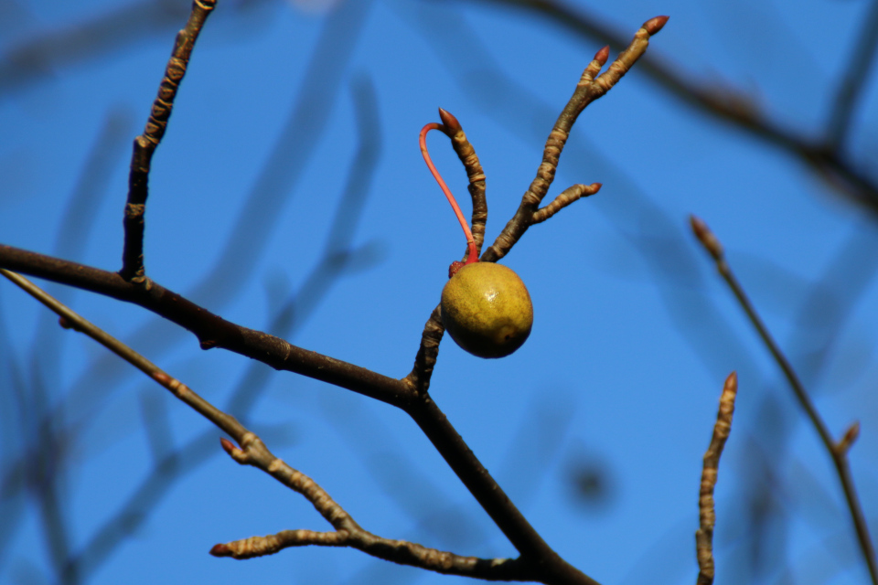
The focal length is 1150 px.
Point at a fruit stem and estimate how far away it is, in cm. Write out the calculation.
Pixel: (447, 191)
Edge pixels: (423, 127), (475, 260)
Span in pixels = √((475 - 423)² + (260 - 127)²) = 143 px
True span ≈ 4.6 cm
Distance from the camera = focal length × true span / span in pixels = 1150 × 4.6 / 143 = 37.0 cm
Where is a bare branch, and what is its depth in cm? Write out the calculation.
Pixel: (563, 128)
Edge pixels: (488, 260), (657, 16)
Span in pixels = √((657 - 488)² + (260 - 16)²) = 297 px
True span ≈ 9.1 cm
Distance from the camera = focal length × true span / span in pixels = 1150 × 9.1 / 297 = 35.2 cm
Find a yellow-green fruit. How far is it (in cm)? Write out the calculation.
Pixel: (487, 310)
Edge pixels: (461, 268), (513, 351)
Span in pixels = √((513 - 461)² + (351 - 268)²) = 98 px
True span ≈ 3.0 cm
Distance from the camera = focal length × true span / span in pixels = 1150 × 3.0 / 98 = 35.2 cm
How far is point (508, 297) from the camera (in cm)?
34.9
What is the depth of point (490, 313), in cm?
34.3
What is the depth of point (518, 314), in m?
0.351
